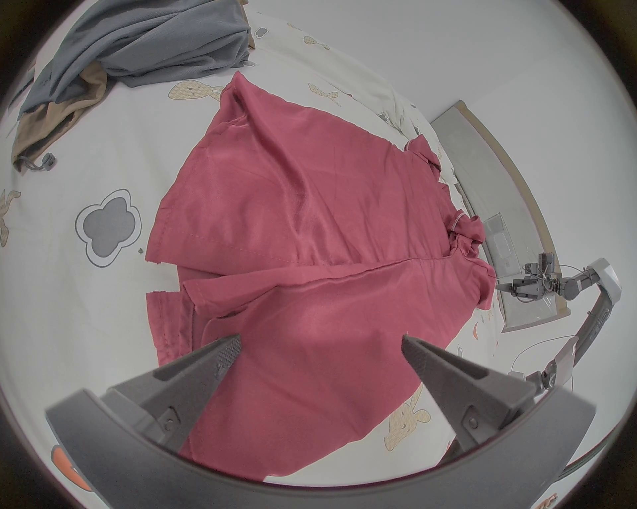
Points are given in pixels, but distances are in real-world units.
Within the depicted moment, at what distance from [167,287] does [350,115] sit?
410 mm

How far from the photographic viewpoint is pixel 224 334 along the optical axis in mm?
73

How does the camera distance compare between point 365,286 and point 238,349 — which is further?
point 365,286

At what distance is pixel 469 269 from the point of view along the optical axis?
0.288 metres

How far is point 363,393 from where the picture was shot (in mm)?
90

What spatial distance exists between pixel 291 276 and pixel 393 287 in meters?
0.094

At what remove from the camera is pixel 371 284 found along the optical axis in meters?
0.131

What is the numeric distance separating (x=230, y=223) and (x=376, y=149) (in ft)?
0.868

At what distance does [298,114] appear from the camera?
0.179 metres

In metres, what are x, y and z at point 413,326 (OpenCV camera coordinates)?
(0.082, 0.062, 0.131)

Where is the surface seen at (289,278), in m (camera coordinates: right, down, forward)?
(-0.017, 0.014, 0.099)

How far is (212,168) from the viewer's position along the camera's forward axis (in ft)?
0.314

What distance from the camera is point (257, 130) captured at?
0.412 ft

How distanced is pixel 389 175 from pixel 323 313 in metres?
0.241

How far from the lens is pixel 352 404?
83 mm

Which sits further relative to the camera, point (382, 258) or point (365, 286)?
point (382, 258)

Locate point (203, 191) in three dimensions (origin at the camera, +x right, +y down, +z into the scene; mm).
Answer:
(-70, -38, 89)

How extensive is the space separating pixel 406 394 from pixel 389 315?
66 mm

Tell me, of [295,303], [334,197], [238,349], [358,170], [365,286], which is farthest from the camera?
[358,170]

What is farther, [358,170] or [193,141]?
[358,170]

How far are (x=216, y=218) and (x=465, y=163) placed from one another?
1.373 meters

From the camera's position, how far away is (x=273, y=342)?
0.271 ft

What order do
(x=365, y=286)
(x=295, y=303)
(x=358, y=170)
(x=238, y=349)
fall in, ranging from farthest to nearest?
(x=358, y=170), (x=365, y=286), (x=295, y=303), (x=238, y=349)
